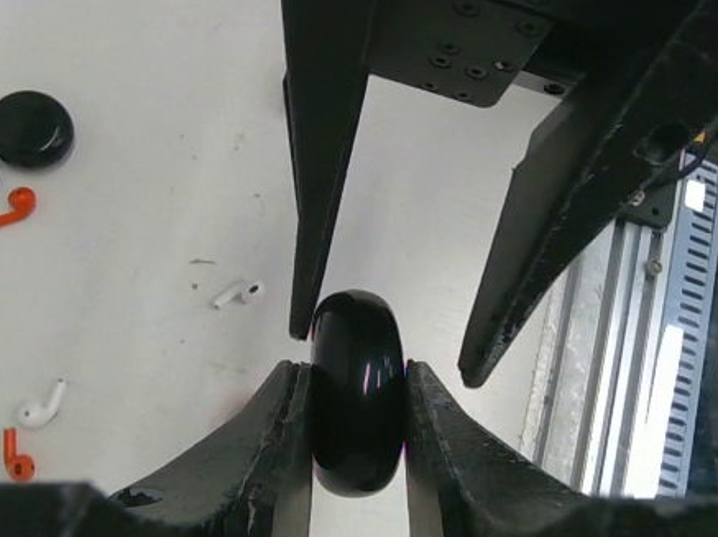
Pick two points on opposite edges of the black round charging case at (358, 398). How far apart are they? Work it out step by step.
Actual span ≈ 4.7 cm
Edge pixels: (358, 289), (358, 496)
Span in the image = 496 - 289 = 207 px
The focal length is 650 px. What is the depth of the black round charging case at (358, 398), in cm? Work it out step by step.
Distance = focal length * actual span / span in the image = 650 * 4.7 / 207 = 14.8 cm
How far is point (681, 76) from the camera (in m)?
0.114
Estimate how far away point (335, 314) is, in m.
0.147
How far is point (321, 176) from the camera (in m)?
0.139
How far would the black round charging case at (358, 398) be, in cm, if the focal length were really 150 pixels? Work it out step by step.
Distance = focal length * actual span / span in the image = 150 * 4.7 / 207 = 3.4 cm
